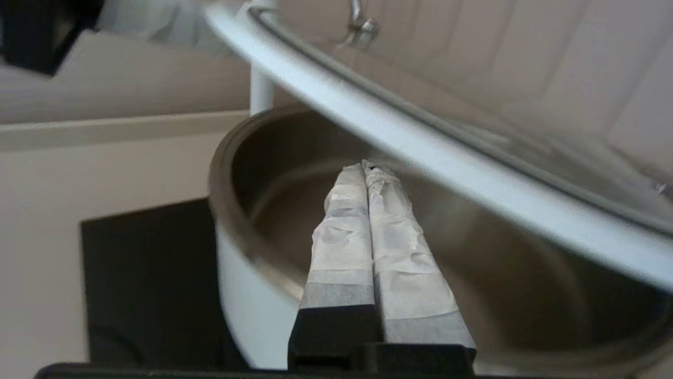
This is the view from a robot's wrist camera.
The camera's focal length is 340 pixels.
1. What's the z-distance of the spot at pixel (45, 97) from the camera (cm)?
44.1 cm
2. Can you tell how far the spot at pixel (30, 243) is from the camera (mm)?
296 mm
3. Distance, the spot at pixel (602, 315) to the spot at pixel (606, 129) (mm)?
207 mm
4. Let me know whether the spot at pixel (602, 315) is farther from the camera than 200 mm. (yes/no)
Yes
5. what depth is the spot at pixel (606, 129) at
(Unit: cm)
34.5 cm
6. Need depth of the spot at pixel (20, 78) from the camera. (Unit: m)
0.421 m
